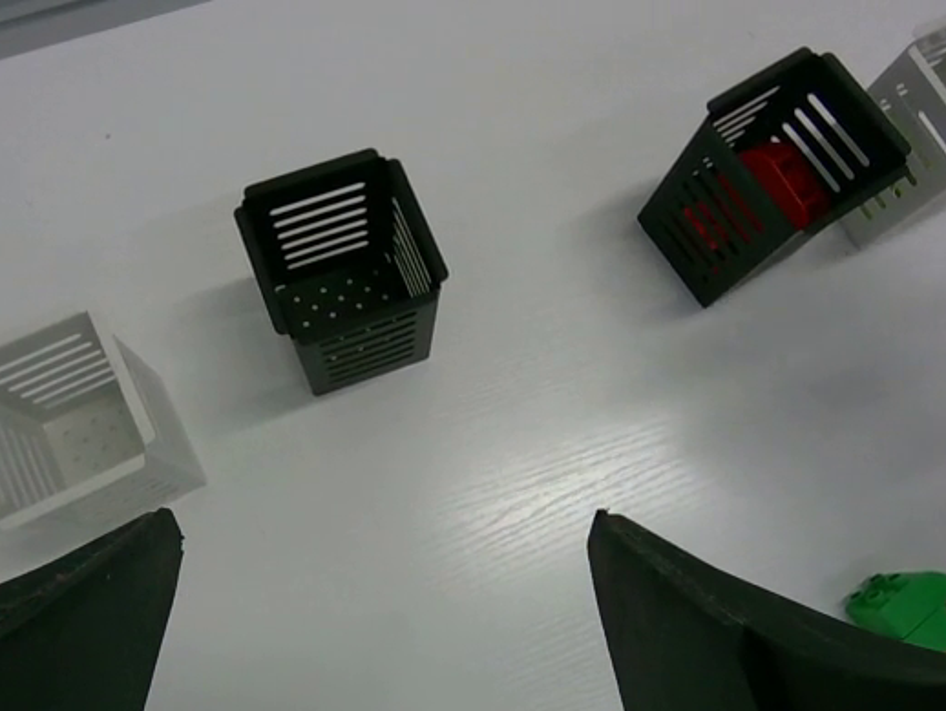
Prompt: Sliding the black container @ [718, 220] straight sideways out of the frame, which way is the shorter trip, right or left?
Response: right

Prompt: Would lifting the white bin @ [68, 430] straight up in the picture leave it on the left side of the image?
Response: yes

